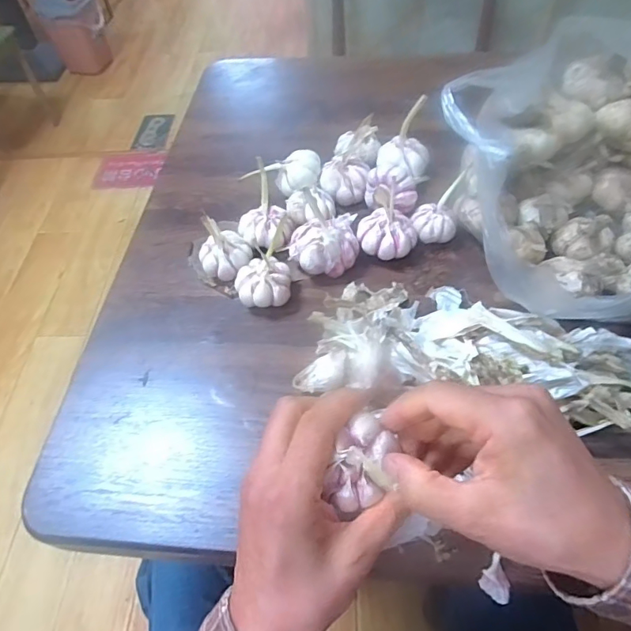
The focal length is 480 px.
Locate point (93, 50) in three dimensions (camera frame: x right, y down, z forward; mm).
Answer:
(-1090, -1304, 2351)

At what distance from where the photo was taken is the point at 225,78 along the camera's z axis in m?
0.735

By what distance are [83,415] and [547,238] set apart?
44.7 centimetres

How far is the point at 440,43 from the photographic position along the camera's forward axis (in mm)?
1260

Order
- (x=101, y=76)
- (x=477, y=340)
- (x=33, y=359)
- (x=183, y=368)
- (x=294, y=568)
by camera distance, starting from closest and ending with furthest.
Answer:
(x=294, y=568)
(x=477, y=340)
(x=183, y=368)
(x=33, y=359)
(x=101, y=76)

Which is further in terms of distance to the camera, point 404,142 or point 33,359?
point 33,359

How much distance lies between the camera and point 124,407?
405 millimetres

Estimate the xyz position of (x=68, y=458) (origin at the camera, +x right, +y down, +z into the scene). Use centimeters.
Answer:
(-19.8, 11.4, 38.3)

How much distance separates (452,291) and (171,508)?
29.8 centimetres

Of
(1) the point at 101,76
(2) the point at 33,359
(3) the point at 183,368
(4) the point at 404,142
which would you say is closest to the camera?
(3) the point at 183,368

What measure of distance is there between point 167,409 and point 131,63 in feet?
8.575

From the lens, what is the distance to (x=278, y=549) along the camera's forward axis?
22.8 centimetres

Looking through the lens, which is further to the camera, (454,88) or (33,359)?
(33,359)

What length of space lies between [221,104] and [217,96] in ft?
0.080

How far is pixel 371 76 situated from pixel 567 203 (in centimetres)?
34.9

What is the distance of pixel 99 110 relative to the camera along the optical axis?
229.2 centimetres

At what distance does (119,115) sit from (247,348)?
88.14 inches

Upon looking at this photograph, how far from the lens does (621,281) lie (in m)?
0.404

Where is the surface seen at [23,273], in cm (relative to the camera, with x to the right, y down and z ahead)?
(-94.8, -13.5, 155.2)

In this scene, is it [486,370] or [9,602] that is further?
[9,602]

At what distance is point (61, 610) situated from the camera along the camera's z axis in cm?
97.0

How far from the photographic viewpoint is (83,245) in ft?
5.188

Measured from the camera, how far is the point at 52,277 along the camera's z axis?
4.963 ft
